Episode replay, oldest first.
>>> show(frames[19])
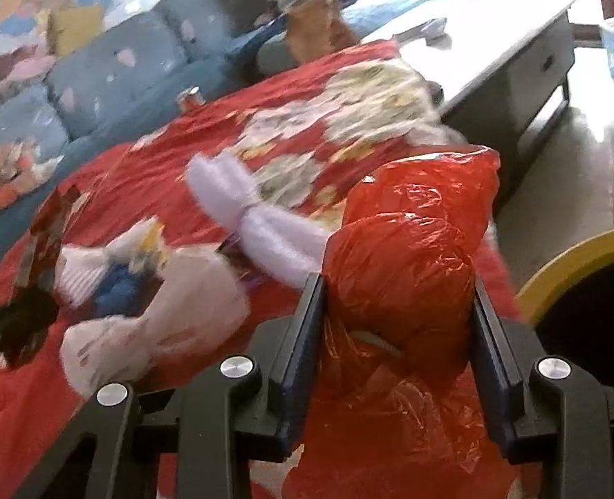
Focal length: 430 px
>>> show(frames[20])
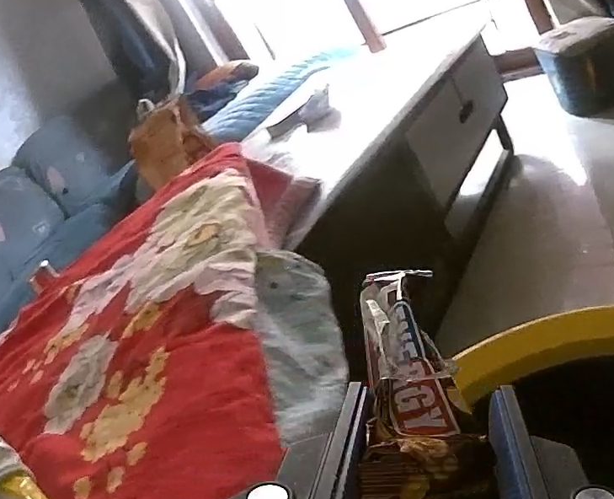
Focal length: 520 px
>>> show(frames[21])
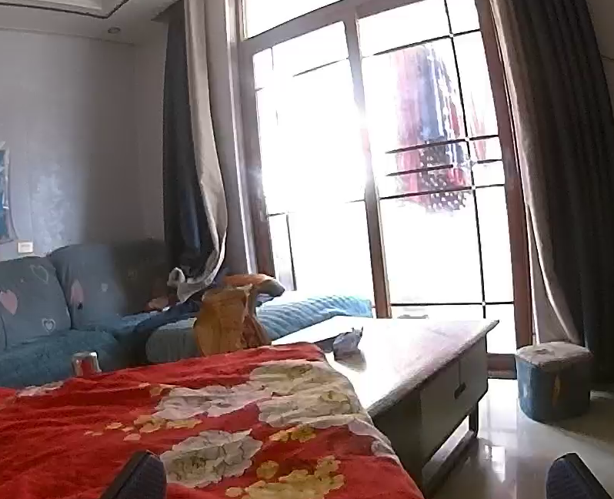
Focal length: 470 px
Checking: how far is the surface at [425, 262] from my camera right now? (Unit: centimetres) 253.3 cm
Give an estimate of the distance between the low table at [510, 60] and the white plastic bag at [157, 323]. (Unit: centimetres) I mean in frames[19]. 100.8 cm
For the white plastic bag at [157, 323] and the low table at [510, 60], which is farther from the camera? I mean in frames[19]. the low table
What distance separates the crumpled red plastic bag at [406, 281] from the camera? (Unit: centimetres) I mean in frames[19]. 10.3 cm
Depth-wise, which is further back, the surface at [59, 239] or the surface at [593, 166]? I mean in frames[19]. the surface at [593, 166]
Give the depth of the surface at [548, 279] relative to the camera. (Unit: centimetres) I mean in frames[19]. 28.3 cm
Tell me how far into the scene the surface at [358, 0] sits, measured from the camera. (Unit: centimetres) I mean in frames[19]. 190.5 cm
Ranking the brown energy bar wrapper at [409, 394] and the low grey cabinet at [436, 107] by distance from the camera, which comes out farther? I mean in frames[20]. the low grey cabinet
